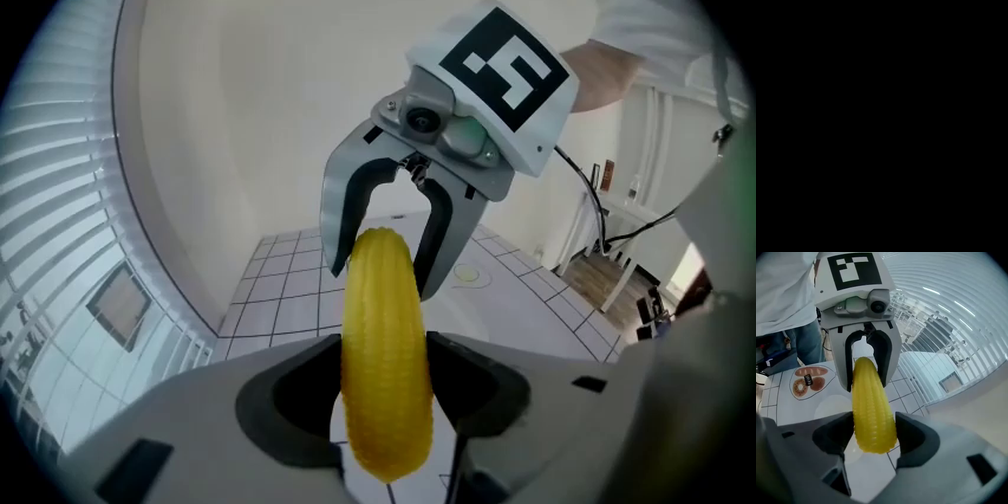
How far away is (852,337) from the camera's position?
9.4 cm

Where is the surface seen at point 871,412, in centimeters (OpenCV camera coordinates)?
(-1.2, 4.0, 7.9)

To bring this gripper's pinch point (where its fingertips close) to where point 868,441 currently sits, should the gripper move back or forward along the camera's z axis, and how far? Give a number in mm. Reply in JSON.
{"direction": "back", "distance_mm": 45}

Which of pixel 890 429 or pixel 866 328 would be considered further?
pixel 866 328

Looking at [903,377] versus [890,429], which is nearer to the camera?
[890,429]

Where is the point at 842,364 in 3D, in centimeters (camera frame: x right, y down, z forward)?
(-5.5, -1.9, 9.6)

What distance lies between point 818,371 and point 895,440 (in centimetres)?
27.9

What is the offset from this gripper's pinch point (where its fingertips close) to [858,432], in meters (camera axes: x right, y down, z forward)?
(-0.007, 0.008, -0.038)

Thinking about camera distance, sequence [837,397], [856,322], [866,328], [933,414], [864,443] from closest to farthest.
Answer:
[864,443], [856,322], [866,328], [837,397], [933,414]

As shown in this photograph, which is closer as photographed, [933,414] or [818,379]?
[818,379]

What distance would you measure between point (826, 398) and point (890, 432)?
19.4cm

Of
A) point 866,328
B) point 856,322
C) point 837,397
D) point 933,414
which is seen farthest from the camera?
point 933,414

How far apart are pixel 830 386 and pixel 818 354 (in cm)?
31.7

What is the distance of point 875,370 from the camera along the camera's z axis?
122mm

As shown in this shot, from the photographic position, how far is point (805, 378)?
0.170 metres

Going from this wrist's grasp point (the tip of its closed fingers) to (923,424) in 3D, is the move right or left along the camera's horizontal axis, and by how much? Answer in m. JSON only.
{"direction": "right", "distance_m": 0.051}

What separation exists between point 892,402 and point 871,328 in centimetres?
21.7

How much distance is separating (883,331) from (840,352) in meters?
0.070

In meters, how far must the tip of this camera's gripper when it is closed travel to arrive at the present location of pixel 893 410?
0.143

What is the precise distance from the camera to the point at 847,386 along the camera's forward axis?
0.108 meters

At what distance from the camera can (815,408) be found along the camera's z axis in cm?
14.7

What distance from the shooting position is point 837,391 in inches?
7.68

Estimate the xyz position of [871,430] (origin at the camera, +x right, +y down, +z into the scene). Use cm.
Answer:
(-1.0, 5.4, 6.6)

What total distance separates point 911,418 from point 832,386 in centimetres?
22.1

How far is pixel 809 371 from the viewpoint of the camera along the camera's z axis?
18.5 centimetres

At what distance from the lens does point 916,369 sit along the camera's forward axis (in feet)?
1.228

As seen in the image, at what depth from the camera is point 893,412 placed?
223 millimetres
